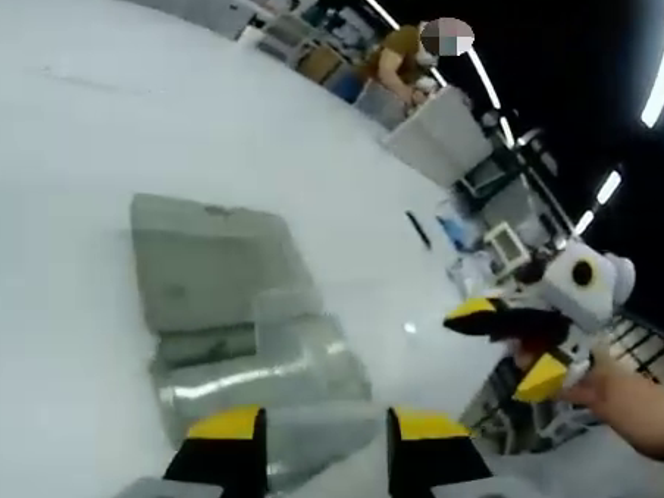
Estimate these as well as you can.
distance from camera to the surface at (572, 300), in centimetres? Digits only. 21.4
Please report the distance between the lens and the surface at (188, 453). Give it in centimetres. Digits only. 6.7
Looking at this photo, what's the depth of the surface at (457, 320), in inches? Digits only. 8.2
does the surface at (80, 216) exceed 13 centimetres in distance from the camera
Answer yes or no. yes
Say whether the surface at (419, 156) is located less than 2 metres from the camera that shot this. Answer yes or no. yes
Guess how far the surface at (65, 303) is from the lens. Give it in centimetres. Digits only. 15.5
